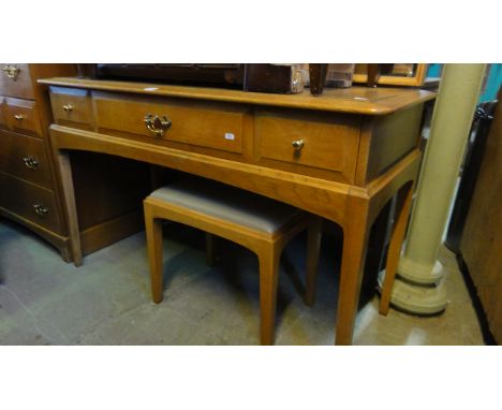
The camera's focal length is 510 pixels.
### What distance is the upholstered stool at x=236, y=228 from the camera at, in m?
about 1.58 metres

### What distance is the white stone column from the camera at, in m?
about 1.77 metres

### What distance is the surface at x=326, y=207 from the camera at, in m?
about 1.33 metres

### What distance is the wooden dressing table at x=259, y=152 from the camera at, in m?
about 1.41 metres

### What distance is the stool seat cushion from the camera at, in m?
about 1.67 metres

